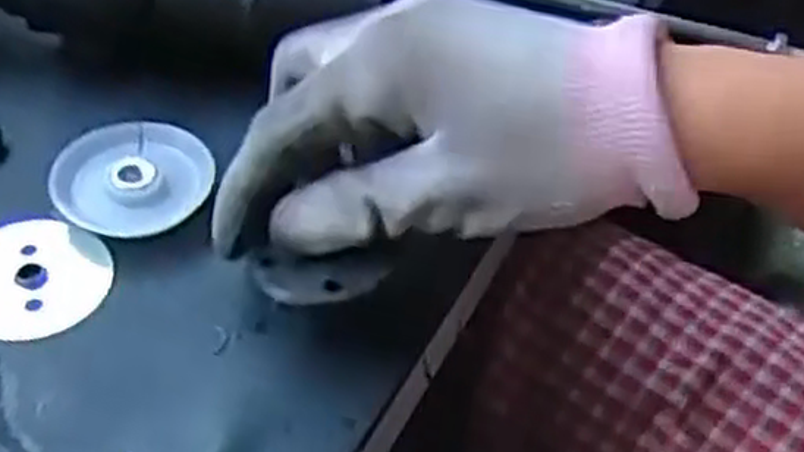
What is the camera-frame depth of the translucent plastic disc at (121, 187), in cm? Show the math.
Edges: (47, 180), (215, 180)
True span across the line of sight ≈ 5.5 cm
Apparent span = 215 - 47 = 168 px
Focal length ≈ 1090 px
Distance = focal length · true span / apparent span = 1090 · 5.5 / 168 = 35.7 cm
